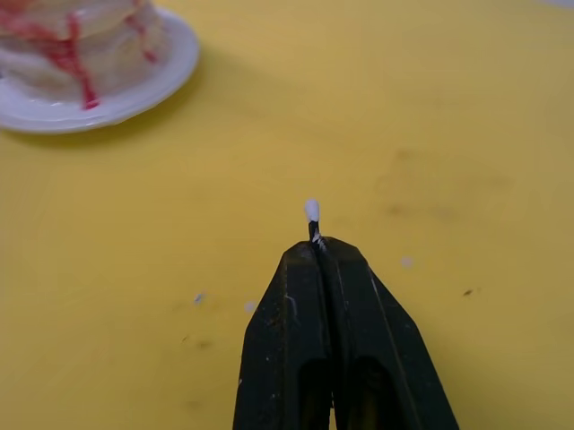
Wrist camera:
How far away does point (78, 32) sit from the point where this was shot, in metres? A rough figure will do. 0.15
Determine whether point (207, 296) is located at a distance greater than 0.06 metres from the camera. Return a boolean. True
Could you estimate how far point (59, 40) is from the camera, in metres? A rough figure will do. 0.15
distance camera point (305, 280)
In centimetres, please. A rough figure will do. 7
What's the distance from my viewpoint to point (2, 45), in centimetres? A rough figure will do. 15
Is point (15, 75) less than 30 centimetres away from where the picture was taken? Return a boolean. True
